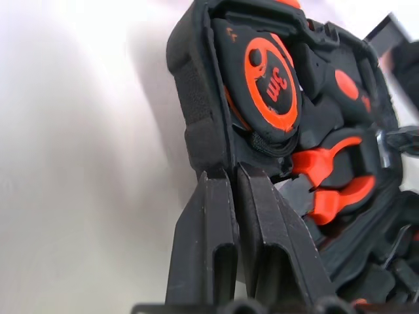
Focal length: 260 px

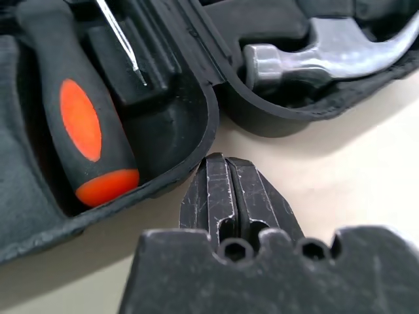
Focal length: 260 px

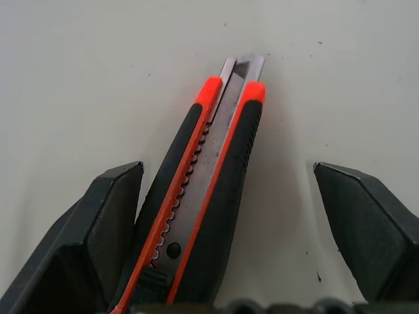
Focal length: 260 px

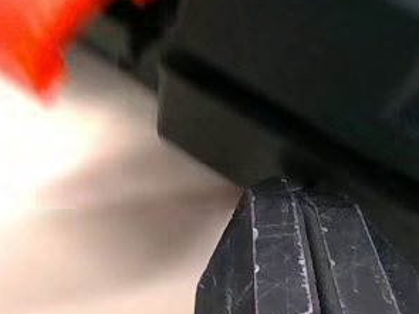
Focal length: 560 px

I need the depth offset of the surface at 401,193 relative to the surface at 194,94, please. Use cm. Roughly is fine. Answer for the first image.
9
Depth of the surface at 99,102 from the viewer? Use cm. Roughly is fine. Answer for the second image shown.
10
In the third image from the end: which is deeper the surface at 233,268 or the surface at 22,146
surface at 22,146
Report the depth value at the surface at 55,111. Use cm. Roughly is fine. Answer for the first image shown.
10
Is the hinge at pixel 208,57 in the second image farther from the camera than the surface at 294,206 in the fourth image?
yes
